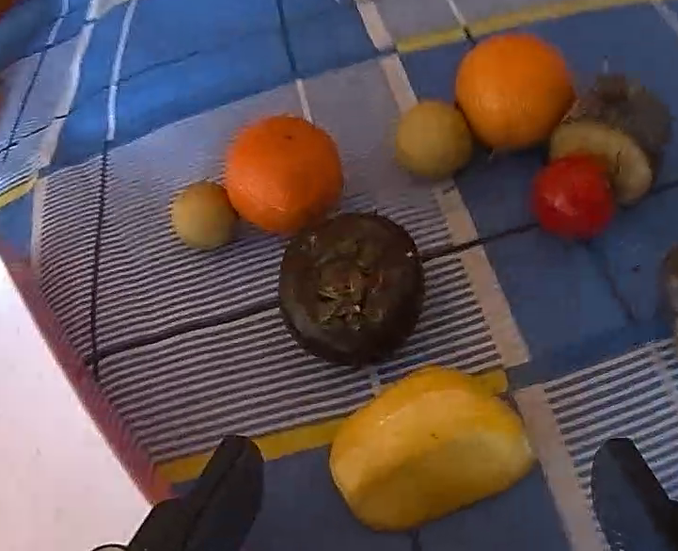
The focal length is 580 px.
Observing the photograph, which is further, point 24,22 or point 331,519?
point 24,22

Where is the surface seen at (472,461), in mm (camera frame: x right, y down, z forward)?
(29, 42, 123)

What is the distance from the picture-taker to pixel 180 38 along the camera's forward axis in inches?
11.09

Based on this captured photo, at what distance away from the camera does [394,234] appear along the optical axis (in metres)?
0.153

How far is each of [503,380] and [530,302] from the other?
0.081 feet

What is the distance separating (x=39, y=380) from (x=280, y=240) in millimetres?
103

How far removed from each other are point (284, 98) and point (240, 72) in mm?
34

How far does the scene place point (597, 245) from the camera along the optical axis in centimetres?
16.0

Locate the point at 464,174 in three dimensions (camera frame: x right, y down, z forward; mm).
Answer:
(41, -34, 187)

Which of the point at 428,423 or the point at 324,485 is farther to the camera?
the point at 324,485

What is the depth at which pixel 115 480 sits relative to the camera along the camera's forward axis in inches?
6.31

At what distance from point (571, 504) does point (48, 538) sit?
15.9 cm

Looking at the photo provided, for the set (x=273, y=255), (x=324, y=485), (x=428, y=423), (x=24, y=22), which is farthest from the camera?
(x=24, y=22)

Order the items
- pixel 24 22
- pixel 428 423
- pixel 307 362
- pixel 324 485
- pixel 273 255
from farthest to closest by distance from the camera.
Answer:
pixel 24 22 → pixel 273 255 → pixel 307 362 → pixel 324 485 → pixel 428 423

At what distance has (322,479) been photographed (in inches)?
5.74

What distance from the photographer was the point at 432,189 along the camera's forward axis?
187 millimetres

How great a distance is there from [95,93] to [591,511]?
29.2 centimetres

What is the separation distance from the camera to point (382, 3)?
9.92 inches

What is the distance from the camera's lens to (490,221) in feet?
0.573

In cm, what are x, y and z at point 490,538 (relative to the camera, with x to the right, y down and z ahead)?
(3.5, 6.4, 12.6)

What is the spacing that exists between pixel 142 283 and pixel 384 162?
9.5 cm

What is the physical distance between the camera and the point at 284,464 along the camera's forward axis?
5.94 inches

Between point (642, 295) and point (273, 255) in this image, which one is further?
point (273, 255)
